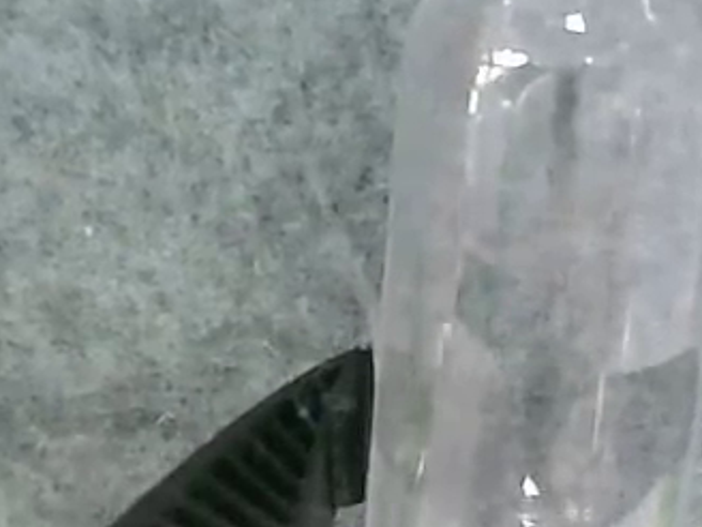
Prompt: Guess how far the capless bottle at (557, 208) is from the lens.
[A] 0.031 metres
[B] 0.248 metres
[C] 0.062 metres
[D] 0.124 metres
Response: [D] 0.124 metres

Prompt: the depth at the surface at (339, 78)?
[A] 0.489 metres
[B] 0.140 metres
[C] 0.261 metres
[D] 0.075 metres
Response: [B] 0.140 metres

Prompt: From this vantage point, how far off is the surface at (277, 208)?
[A] 0.141 metres
[B] 0.036 metres
[C] 0.072 metres
Response: [A] 0.141 metres

Prompt: Give the depth of the surface at (221, 352) relative to the camera.
[A] 0.472 metres
[B] 0.261 metres
[C] 0.079 metres
[D] 0.144 metres
Response: [D] 0.144 metres

